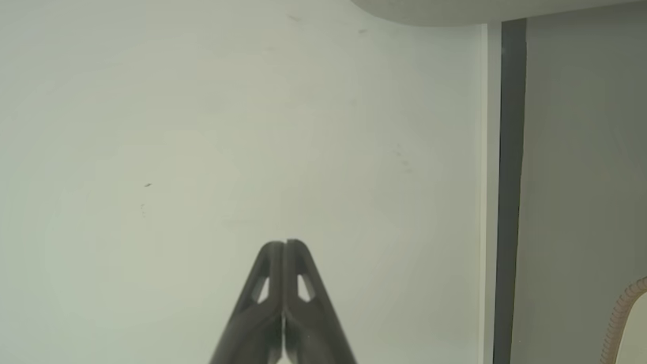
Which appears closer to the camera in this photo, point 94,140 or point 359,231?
point 94,140

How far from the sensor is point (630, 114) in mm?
464

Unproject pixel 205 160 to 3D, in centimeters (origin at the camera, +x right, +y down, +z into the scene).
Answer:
(-16.6, -3.0, 54.2)

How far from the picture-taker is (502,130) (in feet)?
2.102

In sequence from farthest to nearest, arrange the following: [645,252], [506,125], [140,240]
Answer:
[506,125], [140,240], [645,252]

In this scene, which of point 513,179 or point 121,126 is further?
point 513,179

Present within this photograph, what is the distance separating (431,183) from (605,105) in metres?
0.236

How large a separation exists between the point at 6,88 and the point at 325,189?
1.421 feet

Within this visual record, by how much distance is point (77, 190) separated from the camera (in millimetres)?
507

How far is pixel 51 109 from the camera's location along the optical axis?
1.589 ft

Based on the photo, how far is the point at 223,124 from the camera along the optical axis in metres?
0.539

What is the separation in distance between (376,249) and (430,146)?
18.1 centimetres

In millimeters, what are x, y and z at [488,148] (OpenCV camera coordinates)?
(260, -50, 638)

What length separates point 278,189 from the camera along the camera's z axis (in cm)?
57.3

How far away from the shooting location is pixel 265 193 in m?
0.569

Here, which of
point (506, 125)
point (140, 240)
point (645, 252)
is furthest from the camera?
point (506, 125)

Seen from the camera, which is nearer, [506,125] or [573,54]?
[573,54]

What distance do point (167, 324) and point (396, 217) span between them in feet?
1.332

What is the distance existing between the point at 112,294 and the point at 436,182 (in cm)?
53.3

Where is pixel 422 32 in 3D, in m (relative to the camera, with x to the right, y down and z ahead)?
(0.136, -0.204, 0.580)

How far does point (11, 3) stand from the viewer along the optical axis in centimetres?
45.5

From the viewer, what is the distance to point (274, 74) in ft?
1.785

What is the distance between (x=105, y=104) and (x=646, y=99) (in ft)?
2.083
